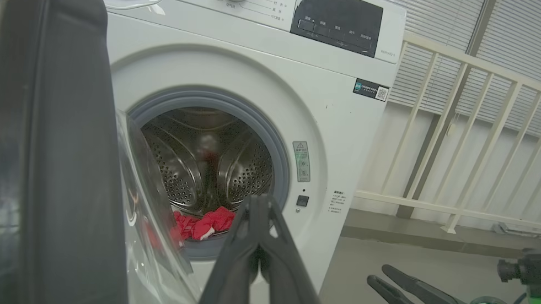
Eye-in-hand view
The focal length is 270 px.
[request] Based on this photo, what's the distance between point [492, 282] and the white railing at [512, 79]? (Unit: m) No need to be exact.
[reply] Around 1.1 metres
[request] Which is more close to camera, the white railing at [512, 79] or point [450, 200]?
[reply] The white railing at [512, 79]
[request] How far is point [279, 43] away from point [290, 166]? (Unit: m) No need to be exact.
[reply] Around 0.2 metres
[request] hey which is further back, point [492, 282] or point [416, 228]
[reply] Point [416, 228]
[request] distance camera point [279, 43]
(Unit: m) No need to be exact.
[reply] Around 0.4 metres
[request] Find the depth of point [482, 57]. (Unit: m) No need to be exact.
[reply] Around 1.6 metres
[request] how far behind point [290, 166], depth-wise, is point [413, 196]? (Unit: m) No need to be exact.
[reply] Around 1.3 metres
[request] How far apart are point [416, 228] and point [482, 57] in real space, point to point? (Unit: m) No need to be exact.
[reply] Around 1.1 metres
